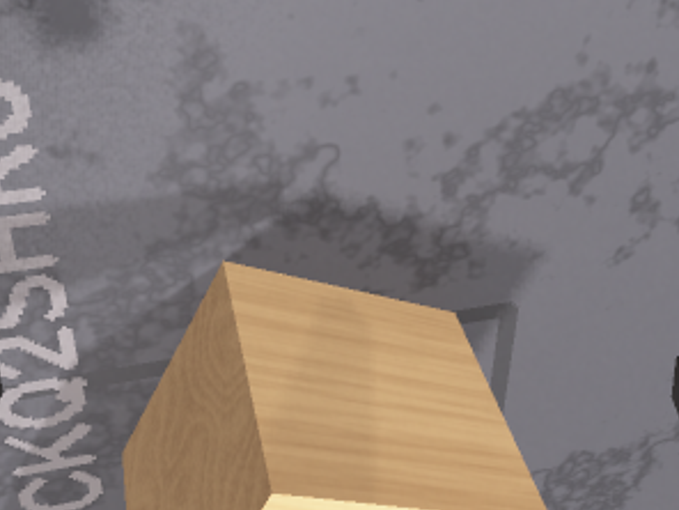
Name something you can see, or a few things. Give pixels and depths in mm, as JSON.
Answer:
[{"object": "block", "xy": [317, 495], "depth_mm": 133}]

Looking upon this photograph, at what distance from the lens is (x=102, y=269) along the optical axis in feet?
0.52

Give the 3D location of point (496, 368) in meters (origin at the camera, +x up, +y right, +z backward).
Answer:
(-0.022, 0.030, -0.196)

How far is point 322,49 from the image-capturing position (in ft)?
0.47

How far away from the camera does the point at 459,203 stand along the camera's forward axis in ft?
0.55

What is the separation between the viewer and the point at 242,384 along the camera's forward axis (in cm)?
14.5

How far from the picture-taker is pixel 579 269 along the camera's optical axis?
184mm

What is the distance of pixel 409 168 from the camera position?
16.0 centimetres

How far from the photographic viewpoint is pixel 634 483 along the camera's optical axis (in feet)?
0.76

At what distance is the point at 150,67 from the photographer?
138 mm
